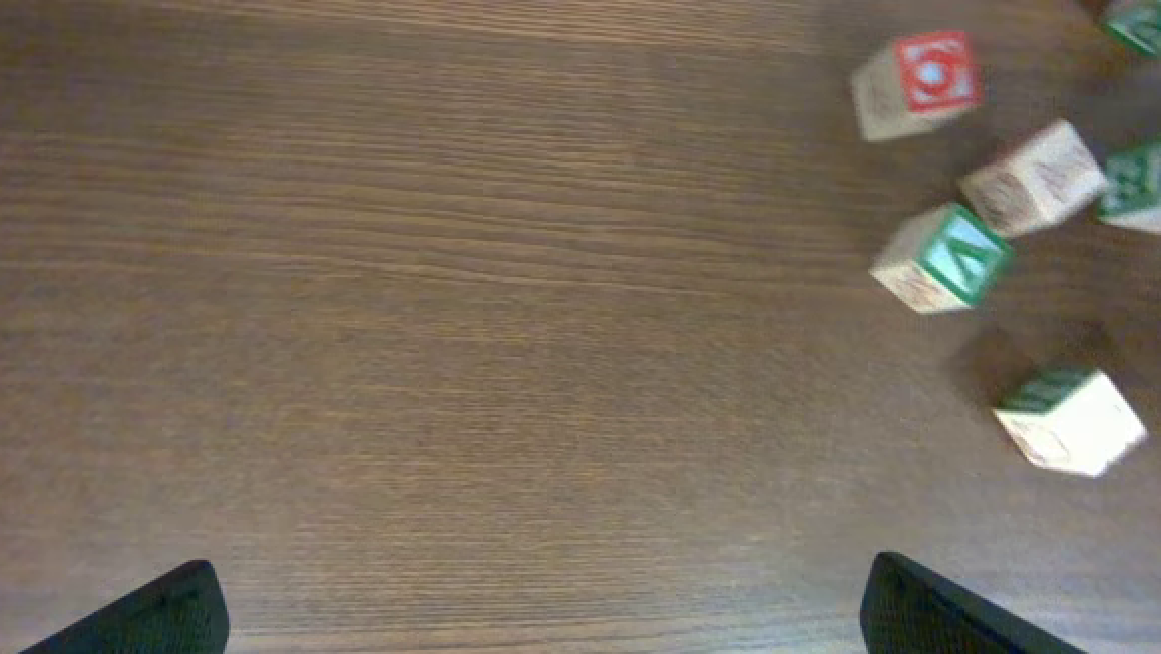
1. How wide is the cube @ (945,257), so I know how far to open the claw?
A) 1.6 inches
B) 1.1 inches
A)
